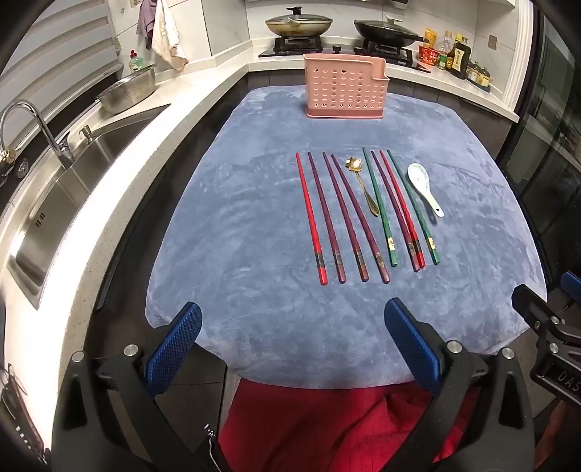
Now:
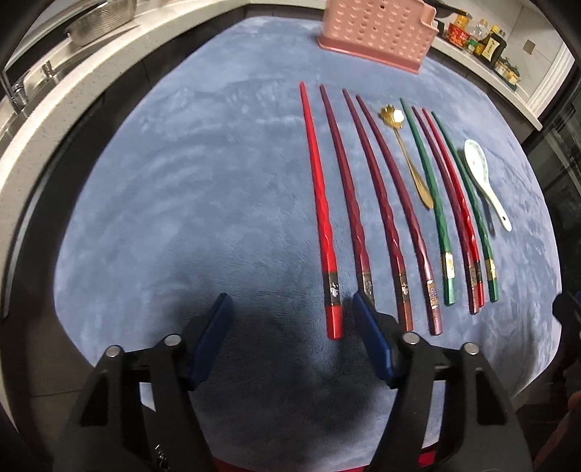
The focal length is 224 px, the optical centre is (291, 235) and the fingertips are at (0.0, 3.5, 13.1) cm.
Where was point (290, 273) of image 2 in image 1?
[299, 255]
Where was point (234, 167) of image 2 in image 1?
[266, 210]
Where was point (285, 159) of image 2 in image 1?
[292, 203]
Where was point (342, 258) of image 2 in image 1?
[324, 247]
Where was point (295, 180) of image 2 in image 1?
[299, 213]
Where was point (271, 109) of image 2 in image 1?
[281, 174]
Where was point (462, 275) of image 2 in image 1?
[405, 250]
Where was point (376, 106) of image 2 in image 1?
[344, 159]
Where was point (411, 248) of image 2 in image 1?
[365, 238]
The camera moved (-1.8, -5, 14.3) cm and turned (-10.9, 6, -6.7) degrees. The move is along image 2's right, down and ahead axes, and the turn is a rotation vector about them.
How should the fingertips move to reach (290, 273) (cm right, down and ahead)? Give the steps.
Same point in image 1: (299, 255)
Lens distortion: small
Without the rotation = (299, 255) rotated by (10.9, -6, 6.7) degrees = (276, 212)
Shift in y = 212 - 273 = -61 px
Pixels from centre = 212 - 235 = -23 px
Depth = (focal length * move down - pixels from centre * move ahead) / shift = (224 * (-5) - (-23) * 14.3) / (-61) = (-1120 - (-328.9)) / (-61) = -791.1 / (-61) = 13.0 cm
Right of the camera = (x - centre x) * depth / focal length = (290 - 291) * 13.0 / 224 = -0.1 cm
Down from the camera = (y - centre y) * depth / focal length = (273 - 235) * 13.0 / 224 = 2.2 cm
From the fingertips = (right, down, depth) - fingertips = (-0.1, 2.2, 13.0) - (0.0, 3.5, 13.1) = (-0.1, -1.3, -0.1) cm
Between the fingers? maybe
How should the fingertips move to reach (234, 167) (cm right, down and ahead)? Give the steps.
Same point in image 1: (266, 210)
Lens distortion: too large to triangulate
Estimated depth ~ 15.5 cm
Right of the camera ~ -4.1 cm
Down from the camera ~ -5.0 cm
From the fingertips = (right, down, depth) - fingertips = (-4.1, -5.0, 15.5) - (0.0, 3.5, 13.1) = (-4.1, -8.5, 2.4) cm
Between the fingers? no
